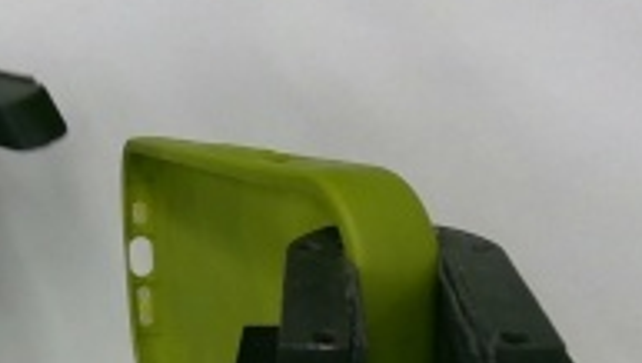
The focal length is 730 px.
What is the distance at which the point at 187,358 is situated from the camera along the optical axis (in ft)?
0.684

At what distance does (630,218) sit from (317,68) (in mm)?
155

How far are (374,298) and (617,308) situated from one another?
0.191 m

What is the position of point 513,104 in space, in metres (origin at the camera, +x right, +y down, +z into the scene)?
(0.080, -0.031, 0.304)

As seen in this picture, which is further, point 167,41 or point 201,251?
point 167,41

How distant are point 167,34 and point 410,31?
12.7cm

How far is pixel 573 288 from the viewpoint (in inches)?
9.95

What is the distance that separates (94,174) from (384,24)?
0.153m

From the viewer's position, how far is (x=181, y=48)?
0.374 metres

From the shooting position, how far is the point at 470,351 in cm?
7.4

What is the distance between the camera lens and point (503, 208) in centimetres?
27.8

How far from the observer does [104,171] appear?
0.340 metres

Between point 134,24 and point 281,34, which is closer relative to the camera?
point 281,34

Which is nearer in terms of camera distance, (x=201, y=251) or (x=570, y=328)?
(x=201, y=251)

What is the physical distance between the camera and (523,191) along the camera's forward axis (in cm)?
27.9

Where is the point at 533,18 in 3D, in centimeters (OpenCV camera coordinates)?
(9.5, -7.2, 32.7)

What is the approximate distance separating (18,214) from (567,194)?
0.800 feet

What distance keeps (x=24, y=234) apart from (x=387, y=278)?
0.286 metres

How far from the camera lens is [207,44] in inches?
14.59

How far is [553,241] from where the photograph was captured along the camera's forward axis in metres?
0.265

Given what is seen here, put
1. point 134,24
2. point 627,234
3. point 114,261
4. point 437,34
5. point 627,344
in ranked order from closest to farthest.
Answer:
point 627,344 < point 627,234 < point 114,261 < point 437,34 < point 134,24

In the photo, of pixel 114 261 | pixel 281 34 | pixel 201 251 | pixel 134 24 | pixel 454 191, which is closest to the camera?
pixel 201 251

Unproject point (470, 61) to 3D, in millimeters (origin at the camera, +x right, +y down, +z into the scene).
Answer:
(66, -52, 323)
